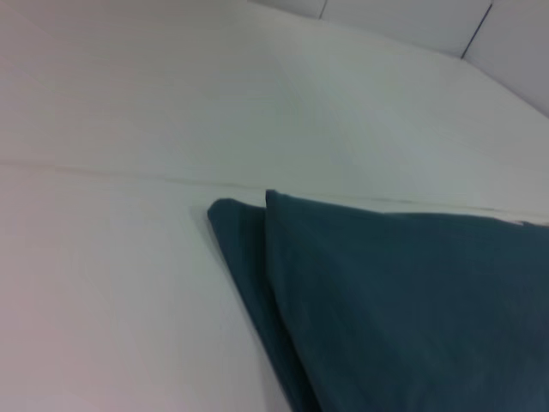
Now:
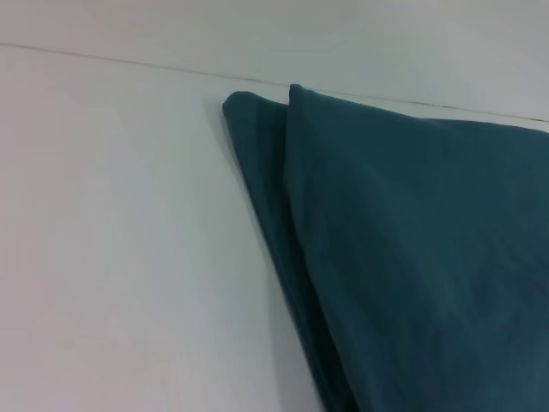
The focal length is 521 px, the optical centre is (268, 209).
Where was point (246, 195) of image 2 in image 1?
[233, 286]
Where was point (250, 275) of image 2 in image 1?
[241, 357]
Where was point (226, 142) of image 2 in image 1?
[211, 242]
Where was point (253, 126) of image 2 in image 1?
[235, 226]
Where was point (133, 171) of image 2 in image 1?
[131, 271]
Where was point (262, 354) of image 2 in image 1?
out of view
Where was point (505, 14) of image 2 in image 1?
[447, 120]
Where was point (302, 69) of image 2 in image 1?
[274, 176]
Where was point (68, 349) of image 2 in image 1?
out of view
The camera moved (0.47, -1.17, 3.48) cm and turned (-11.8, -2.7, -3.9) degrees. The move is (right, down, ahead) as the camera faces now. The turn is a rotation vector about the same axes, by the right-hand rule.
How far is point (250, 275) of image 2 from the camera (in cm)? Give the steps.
Match in image 1: (241, 357)
Lens distortion: small
With the camera's turn undone = (241, 357) rotated by (11.8, 2.7, 3.9) degrees = (260, 245)
Disparity in y = 245 - 275 = -30 px
Pixels from centre = 245 - 209 = 36 px
Depth = (focal length * move down - pixels from centre * move ahead) / disparity = (521 * (-1.17) - 36 * 3.48) / (-30) = (-609.57 - 125.28) / (-30) = -734.85 / (-30) = 24.5 cm
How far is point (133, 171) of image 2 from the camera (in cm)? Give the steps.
Match in image 1: (131, 271)
Lens distortion: small
With the camera's turn undone = (131, 271) rotated by (11.8, 2.7, 3.9) degrees = (157, 155)
Disparity in x = 157 - 133 = 24 px
Pixels from centre = 157 - 268 = -111 px
Depth = (focal length * move right - pixels from centre * move ahead) / disparity = (521 * 0.47 - (-111) * 3.48) / 24 = (244.87 - (-386.28)) / 24 = 631.15 / 24 = 26.3 cm
